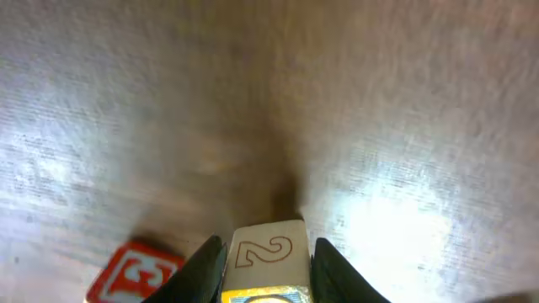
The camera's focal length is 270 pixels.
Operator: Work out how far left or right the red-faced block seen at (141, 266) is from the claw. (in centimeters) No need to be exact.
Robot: Around 5 cm left.
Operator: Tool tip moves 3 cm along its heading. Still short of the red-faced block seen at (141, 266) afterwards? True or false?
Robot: False
